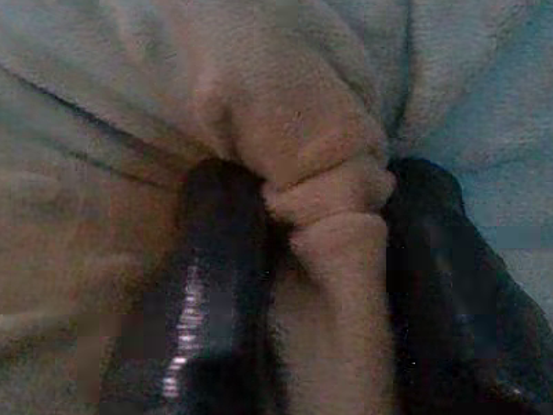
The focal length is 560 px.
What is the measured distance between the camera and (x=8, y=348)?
7.5 cm

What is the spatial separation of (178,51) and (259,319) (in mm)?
42

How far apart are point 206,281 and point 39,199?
44mm

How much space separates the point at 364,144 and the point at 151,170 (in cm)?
4.0

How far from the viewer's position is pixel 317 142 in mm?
78

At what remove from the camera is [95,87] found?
0.094m

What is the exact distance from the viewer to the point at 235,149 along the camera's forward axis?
0.279 ft

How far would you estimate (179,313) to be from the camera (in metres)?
0.062

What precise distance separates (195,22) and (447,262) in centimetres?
4.7

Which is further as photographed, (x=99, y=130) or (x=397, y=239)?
(x=99, y=130)

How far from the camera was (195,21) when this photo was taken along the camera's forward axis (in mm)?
78

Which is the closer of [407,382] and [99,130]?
[407,382]

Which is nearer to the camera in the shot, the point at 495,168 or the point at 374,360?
the point at 374,360

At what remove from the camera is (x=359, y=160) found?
3.07 inches

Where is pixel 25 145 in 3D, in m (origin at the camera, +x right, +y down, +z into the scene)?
(-0.044, -0.011, 0.098)

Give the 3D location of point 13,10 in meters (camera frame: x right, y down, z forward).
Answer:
(-0.045, -0.034, 0.093)

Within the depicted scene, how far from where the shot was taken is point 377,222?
7.3 centimetres

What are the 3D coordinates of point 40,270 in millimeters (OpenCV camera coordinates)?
(-36, 10, 86)

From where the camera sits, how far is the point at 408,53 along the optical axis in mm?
86

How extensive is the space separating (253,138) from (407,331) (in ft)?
0.110
